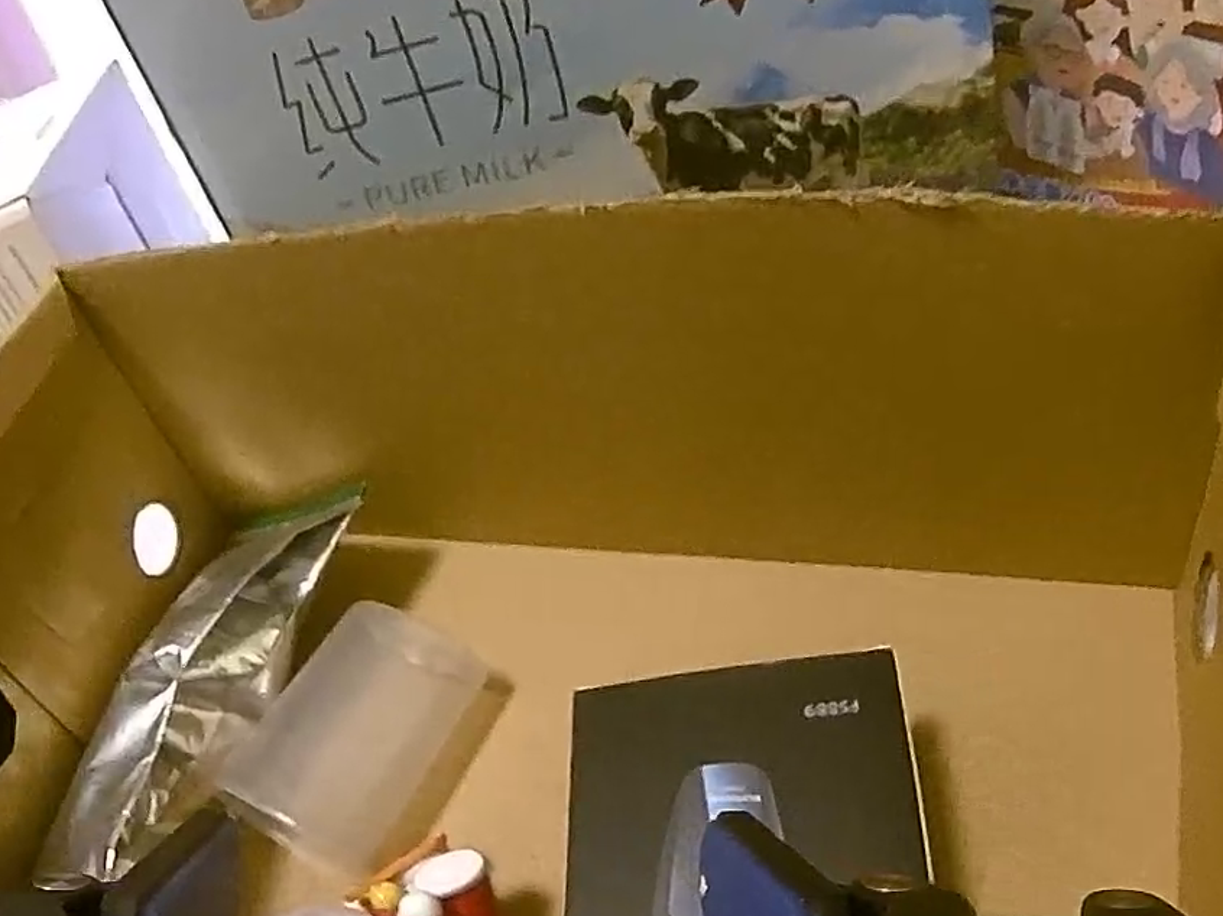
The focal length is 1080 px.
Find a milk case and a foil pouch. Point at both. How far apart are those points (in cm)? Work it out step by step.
Milk case: at (563, 38), depth ≈ 29.8 cm
Foil pouch: at (201, 688), depth ≈ 28.8 cm
Gap in the image plane ≈ 21.8 cm
Depth gap = 29.8 − 28.8 = 1.0 cm
Straight-line distance = √(gap in the image plane² + depth gap²) = √(21.8² + 1.0²) = 21.8 cm
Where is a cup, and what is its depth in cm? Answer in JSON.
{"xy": [367, 739], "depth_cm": 30.0}
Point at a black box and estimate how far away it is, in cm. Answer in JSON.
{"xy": [626, 851], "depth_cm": 22.6}
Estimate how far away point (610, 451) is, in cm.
29.9
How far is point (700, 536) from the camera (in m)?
0.32
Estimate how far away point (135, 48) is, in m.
0.30
